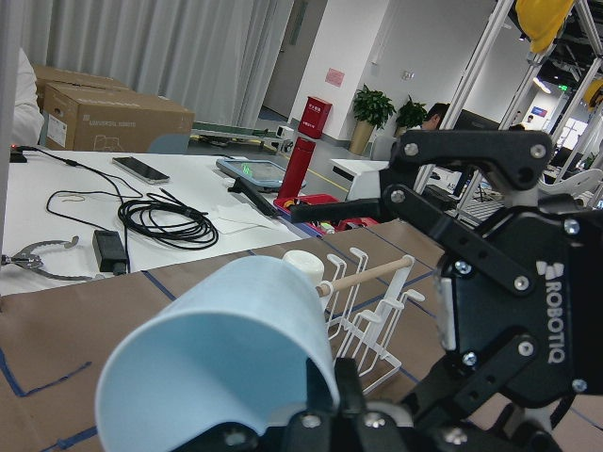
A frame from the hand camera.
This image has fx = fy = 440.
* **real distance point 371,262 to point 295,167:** 46.9 cm
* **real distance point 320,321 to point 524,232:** 8.7 cm
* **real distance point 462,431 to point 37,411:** 47.2 cm
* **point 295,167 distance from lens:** 139.2 cm
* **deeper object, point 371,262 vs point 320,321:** point 371,262
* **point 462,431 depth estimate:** 10.5 cm
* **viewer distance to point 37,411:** 43.8 cm
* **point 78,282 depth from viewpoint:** 74.8 cm
